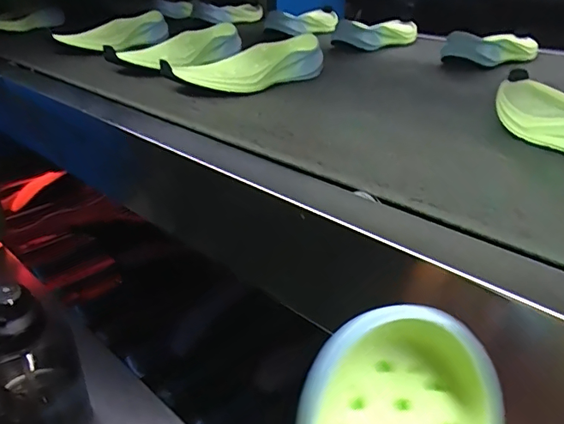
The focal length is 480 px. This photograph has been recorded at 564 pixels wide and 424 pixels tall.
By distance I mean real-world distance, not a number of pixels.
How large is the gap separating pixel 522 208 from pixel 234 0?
3.700 ft

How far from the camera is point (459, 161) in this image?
16.32 inches

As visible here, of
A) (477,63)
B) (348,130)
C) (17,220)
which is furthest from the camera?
(17,220)

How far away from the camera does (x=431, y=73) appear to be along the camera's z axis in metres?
0.748

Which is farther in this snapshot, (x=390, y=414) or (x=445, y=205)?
(x=445, y=205)

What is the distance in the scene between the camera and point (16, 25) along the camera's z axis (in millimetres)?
1008

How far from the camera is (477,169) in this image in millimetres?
400

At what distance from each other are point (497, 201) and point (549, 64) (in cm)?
64.3

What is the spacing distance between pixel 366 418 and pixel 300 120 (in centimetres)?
35.9

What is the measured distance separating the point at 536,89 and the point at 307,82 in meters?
0.289

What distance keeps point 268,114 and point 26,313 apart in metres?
0.359

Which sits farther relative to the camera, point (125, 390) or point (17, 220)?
point (17, 220)

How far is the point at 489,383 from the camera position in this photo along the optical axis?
0.204m

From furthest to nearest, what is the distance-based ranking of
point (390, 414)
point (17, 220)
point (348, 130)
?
point (17, 220)
point (348, 130)
point (390, 414)

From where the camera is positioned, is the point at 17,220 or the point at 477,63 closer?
the point at 477,63

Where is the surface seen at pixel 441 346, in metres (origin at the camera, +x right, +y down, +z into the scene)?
(0.071, 0.060, 0.214)

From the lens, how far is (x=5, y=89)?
2.120ft

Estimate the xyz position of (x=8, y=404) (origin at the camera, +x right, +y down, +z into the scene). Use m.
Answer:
(-0.352, 0.247, 0.618)

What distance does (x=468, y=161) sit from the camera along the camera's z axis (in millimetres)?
415

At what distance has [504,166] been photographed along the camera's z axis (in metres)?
0.408

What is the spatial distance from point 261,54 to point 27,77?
335 mm

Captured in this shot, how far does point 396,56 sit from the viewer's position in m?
0.858

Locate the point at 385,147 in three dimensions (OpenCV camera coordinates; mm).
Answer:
(96, -60, 448)
